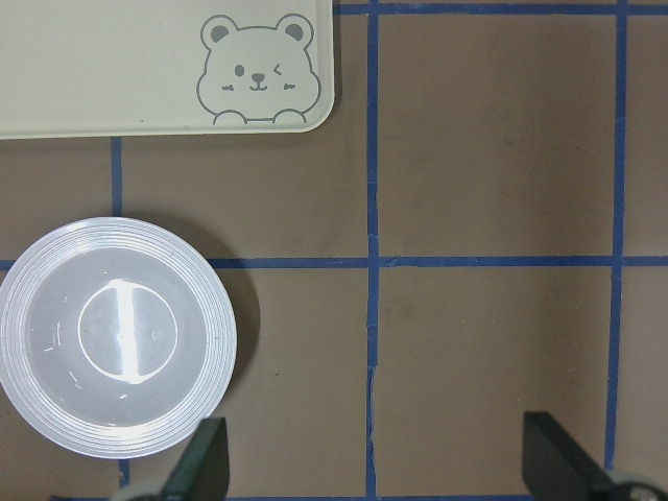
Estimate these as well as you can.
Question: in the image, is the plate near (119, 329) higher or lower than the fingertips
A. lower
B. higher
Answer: B

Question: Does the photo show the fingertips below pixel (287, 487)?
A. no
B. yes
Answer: A

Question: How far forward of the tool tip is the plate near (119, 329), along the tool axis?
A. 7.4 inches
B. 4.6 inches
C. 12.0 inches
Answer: C

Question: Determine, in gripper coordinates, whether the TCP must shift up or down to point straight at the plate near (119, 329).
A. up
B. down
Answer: B

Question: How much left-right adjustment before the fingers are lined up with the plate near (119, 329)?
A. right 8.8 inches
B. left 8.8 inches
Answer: B

